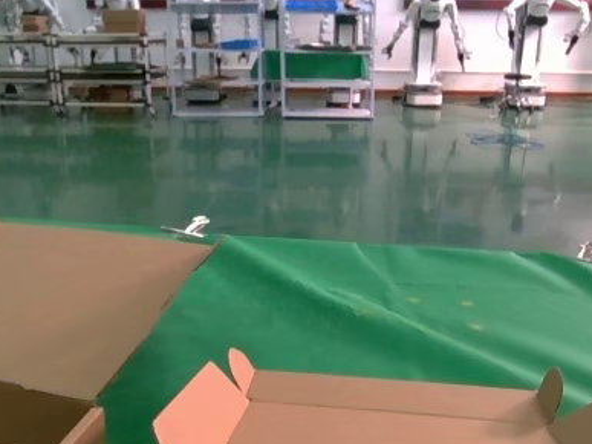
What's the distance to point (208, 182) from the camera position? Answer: 340.3 cm.
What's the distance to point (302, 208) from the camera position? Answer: 299.3 cm.
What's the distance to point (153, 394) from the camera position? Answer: 49.1 cm.
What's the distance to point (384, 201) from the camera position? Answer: 312.1 cm.
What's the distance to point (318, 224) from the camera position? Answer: 281.9 cm.
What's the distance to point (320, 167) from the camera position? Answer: 368.5 cm.
